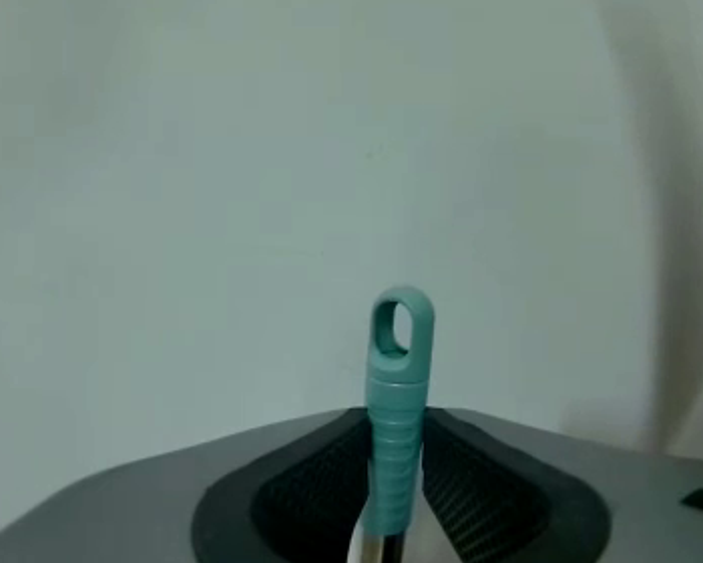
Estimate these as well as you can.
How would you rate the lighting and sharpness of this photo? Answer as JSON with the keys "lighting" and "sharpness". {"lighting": "dim", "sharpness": "slightly soft"}
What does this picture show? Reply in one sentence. A gripper with two dark, textured fingers holds a teal handle with a hanging loop at its end, in front of a plain pale surface.
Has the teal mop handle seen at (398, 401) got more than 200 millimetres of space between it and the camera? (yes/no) no
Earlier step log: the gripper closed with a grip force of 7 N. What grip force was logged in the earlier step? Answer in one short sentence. The logged grip force was 7 N.
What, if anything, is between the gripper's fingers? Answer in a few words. A teal handle with a looped end
